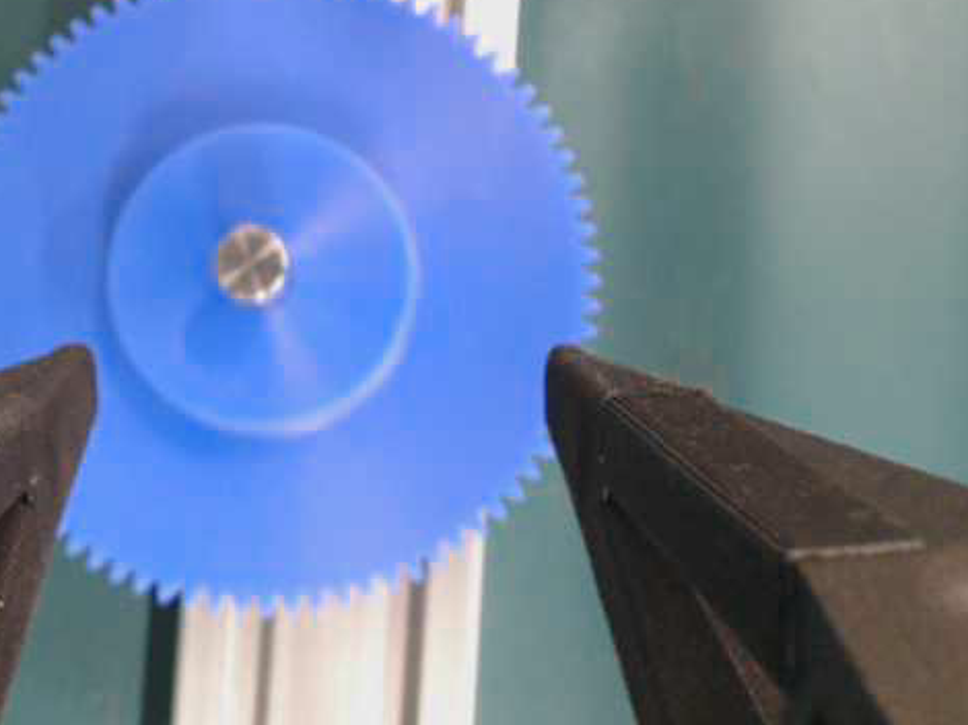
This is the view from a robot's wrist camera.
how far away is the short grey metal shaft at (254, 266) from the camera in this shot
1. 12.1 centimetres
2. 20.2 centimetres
2
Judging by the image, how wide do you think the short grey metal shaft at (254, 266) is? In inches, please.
0.4 inches
